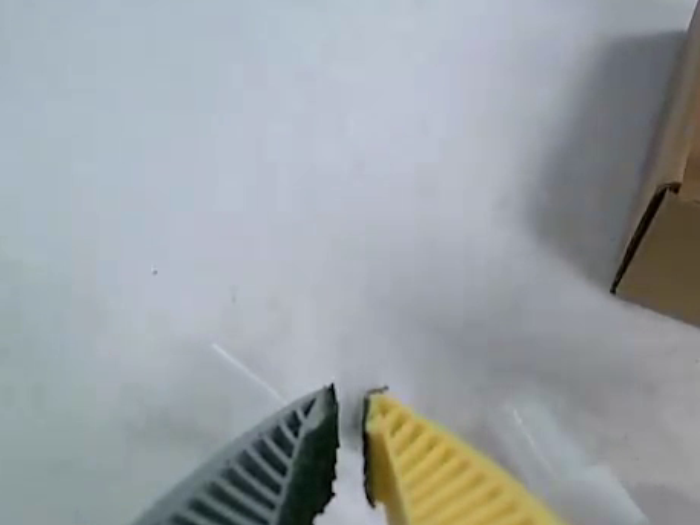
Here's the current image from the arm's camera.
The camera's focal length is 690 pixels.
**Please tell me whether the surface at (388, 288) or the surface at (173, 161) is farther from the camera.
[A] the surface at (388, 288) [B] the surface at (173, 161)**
[B] the surface at (173, 161)

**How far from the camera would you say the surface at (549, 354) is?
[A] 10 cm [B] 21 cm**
[B] 21 cm

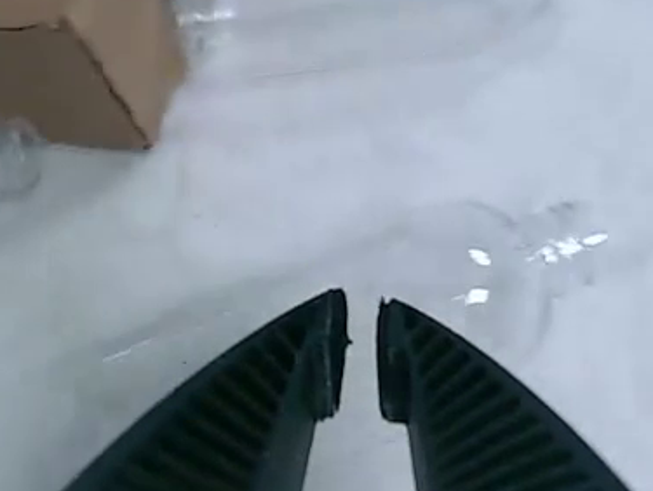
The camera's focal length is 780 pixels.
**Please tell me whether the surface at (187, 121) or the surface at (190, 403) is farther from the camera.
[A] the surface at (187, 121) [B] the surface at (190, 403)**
[A] the surface at (187, 121)

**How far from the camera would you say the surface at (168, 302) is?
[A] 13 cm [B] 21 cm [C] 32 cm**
[B] 21 cm

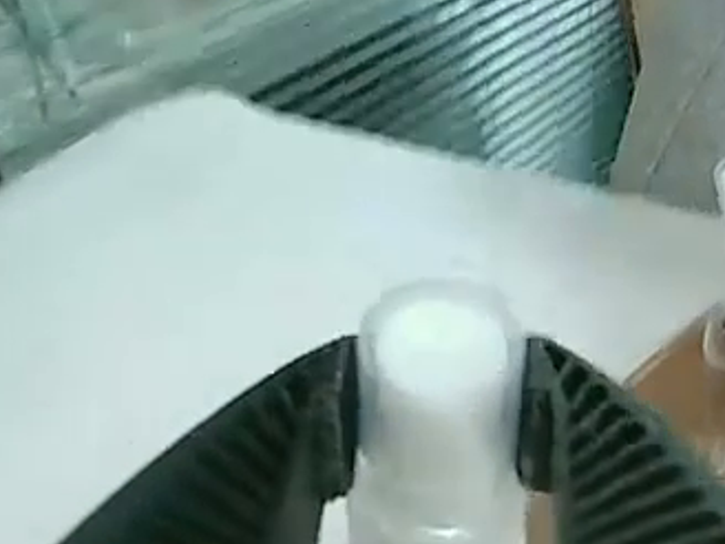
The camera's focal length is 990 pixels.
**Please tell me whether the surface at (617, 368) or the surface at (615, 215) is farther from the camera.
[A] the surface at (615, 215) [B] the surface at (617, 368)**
[A] the surface at (615, 215)

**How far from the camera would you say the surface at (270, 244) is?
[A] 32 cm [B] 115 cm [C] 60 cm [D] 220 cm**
[C] 60 cm

